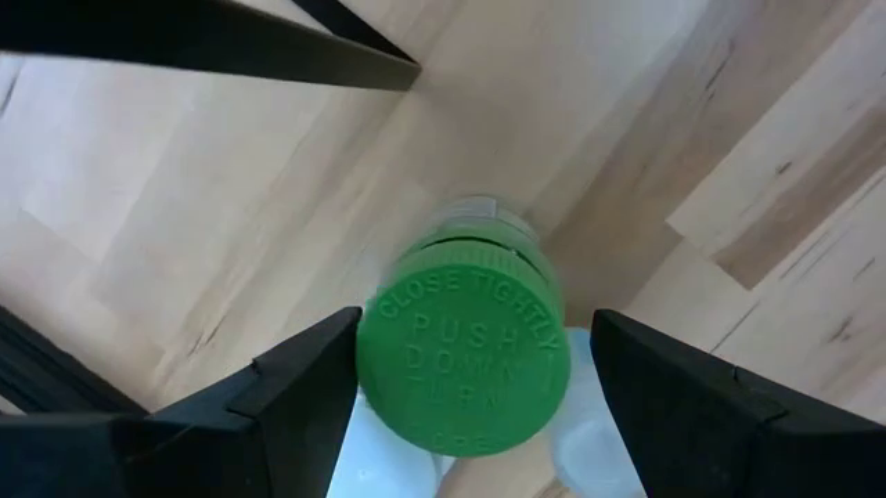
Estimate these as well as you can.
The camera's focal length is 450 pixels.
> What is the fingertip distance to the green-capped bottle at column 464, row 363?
about 2.0 centimeters
